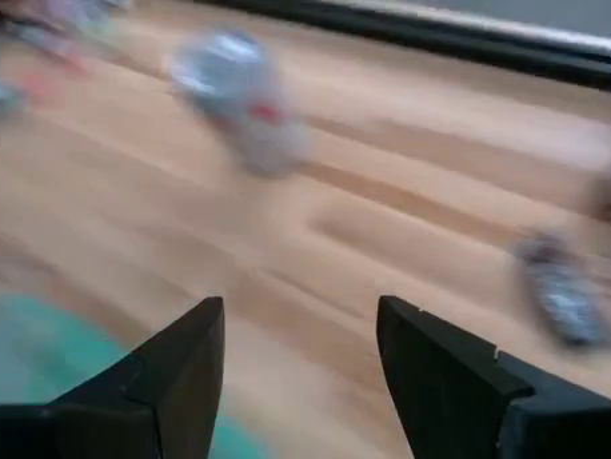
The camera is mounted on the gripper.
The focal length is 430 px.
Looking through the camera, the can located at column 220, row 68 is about 27.6 cm away.
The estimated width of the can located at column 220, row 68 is 5.6 cm.
